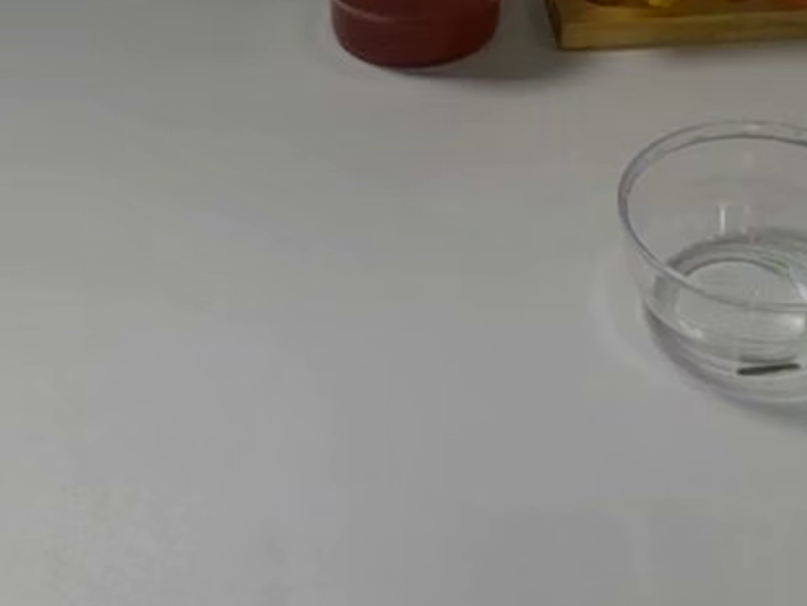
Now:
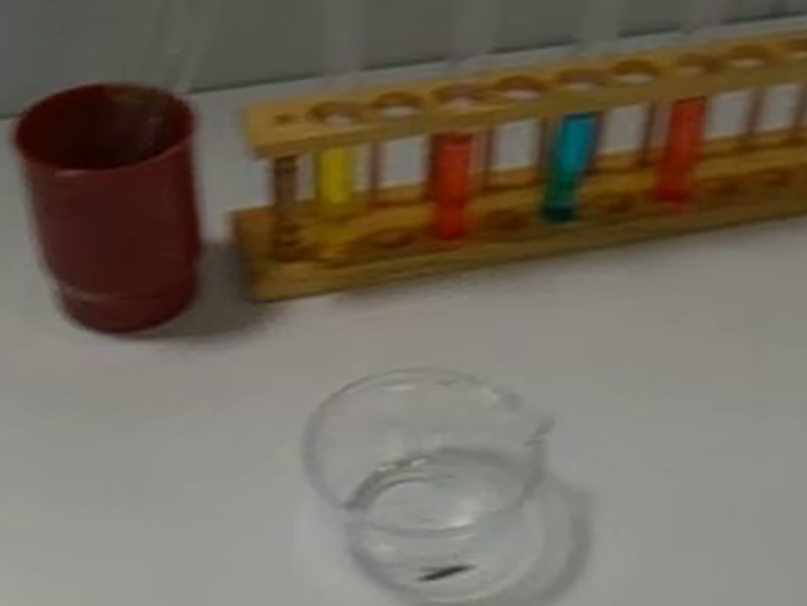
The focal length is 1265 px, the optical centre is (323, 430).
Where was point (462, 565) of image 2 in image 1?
[789, 362]
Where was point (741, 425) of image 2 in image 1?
out of view
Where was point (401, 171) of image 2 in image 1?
out of view
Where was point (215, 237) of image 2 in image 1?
out of view
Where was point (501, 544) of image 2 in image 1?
out of view
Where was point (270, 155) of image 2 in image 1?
out of view
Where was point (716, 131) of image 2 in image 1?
out of view
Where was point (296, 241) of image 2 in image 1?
out of view
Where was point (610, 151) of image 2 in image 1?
out of view
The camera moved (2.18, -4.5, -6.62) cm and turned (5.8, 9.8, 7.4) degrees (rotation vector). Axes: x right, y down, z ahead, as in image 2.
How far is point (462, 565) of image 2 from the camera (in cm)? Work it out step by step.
In image 1: (789, 362)
Lens distortion: small
With the camera's turn undone = (789, 362) rotated by (-5.8, -9.8, -7.4) degrees = (552, 447)
Parallax in y = 447 - 565 = -118 px
Pixels from centre = 447 - 430 = 17 px
Depth = (focal length · move down - pixels from centre · move ahead) / parallax = (1265 · (-4.5) - 17 · (-6.62)) / (-118) = (-5692.5 - (-112.54)) / (-118) = -5579.96 / (-118) = 47.3 cm
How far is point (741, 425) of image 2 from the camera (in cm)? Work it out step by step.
In image 1: out of view, so can't triangulate
Depth by eye ≈ 52.4 cm
